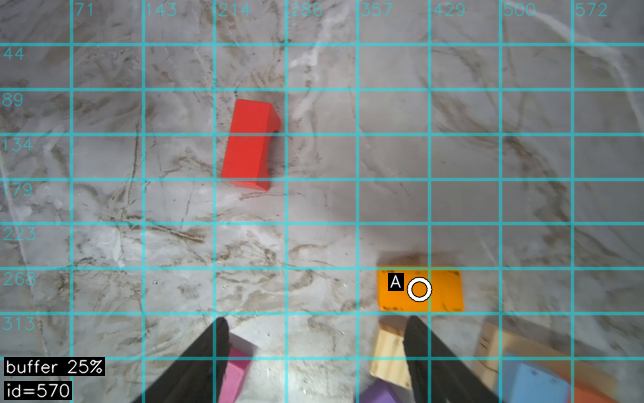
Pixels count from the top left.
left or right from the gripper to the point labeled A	Right.
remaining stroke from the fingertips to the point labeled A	0.06 m.
